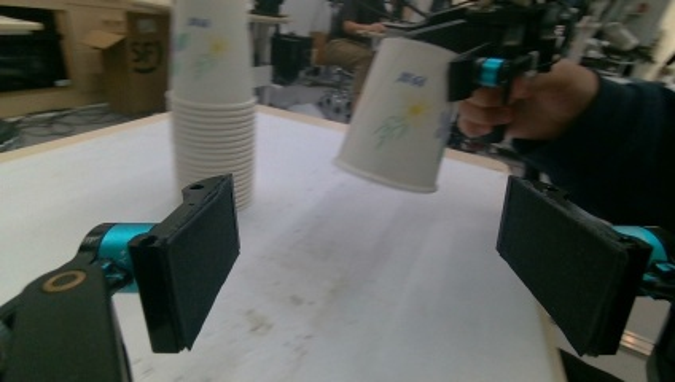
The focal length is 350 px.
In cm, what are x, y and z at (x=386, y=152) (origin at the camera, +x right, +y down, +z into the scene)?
(2.9, -2.3, 20.5)

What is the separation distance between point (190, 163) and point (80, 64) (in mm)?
2684

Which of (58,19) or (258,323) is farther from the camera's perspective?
(58,19)

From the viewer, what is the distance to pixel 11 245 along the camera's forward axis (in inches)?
9.62

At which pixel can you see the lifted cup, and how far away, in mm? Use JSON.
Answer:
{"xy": [395, 120], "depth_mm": 203}

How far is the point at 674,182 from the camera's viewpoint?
0.278 metres

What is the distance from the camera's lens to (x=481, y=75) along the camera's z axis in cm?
19.6

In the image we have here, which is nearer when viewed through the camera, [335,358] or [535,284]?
[535,284]

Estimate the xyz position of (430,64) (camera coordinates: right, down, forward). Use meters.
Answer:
(0.053, -0.072, 0.196)

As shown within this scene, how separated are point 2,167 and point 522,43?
1.537ft

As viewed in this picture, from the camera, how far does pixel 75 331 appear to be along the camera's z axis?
0.155 ft

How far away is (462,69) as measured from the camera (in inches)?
7.63

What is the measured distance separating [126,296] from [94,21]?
2.812 metres

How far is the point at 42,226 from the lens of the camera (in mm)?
267

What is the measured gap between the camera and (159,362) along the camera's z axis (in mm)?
182

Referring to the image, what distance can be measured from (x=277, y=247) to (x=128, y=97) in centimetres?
252.5

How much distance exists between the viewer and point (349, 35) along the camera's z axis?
284.8 cm

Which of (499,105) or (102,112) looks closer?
(499,105)
